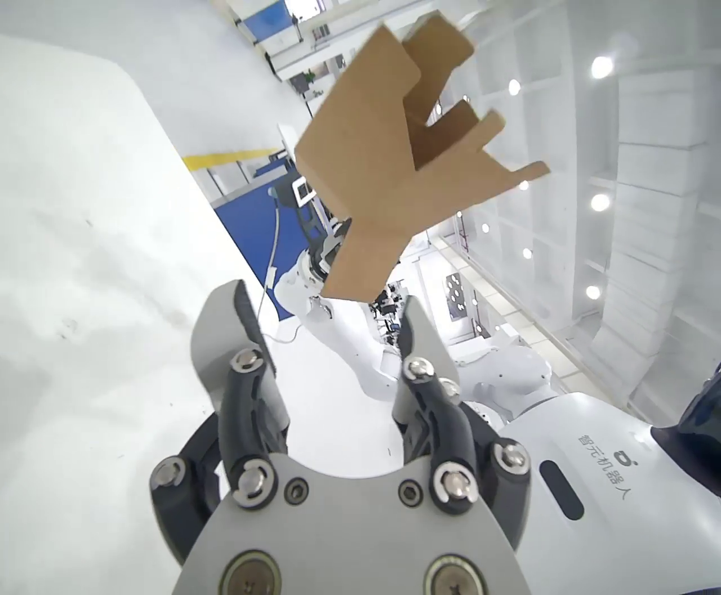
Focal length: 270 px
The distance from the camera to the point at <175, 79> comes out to 6.4 feet.
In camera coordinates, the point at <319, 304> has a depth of 1.4 feet.
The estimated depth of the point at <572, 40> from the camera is 15.3 feet.
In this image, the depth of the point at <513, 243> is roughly 28.3 feet.
